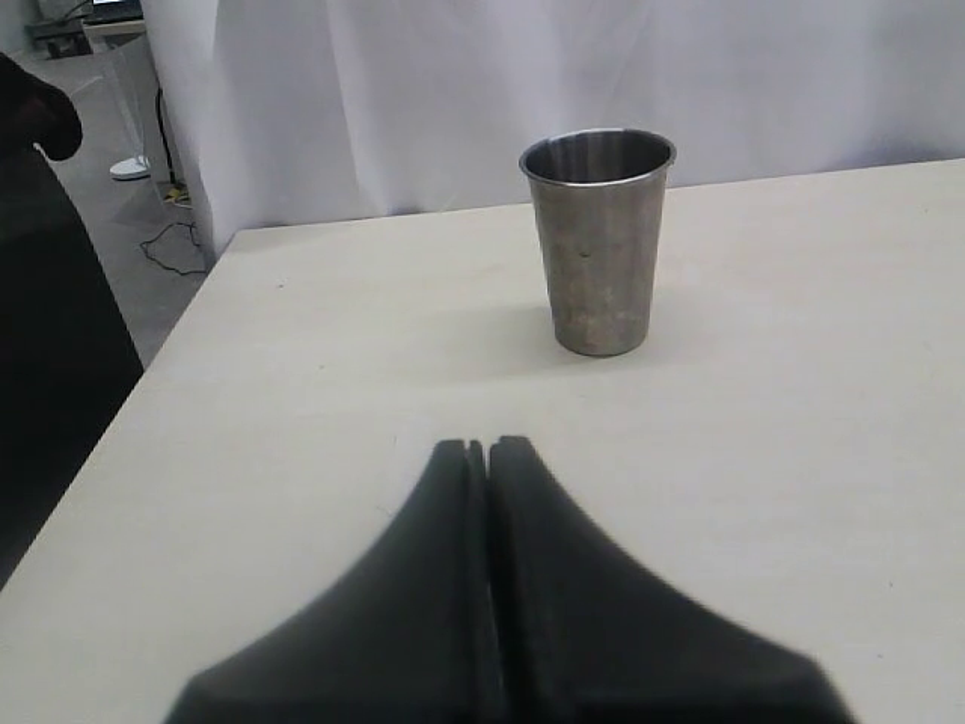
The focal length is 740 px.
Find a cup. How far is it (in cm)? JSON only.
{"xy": [599, 243], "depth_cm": 42.1}
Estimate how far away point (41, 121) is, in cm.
70.2
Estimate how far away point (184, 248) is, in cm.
265.2
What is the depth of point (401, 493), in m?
0.382
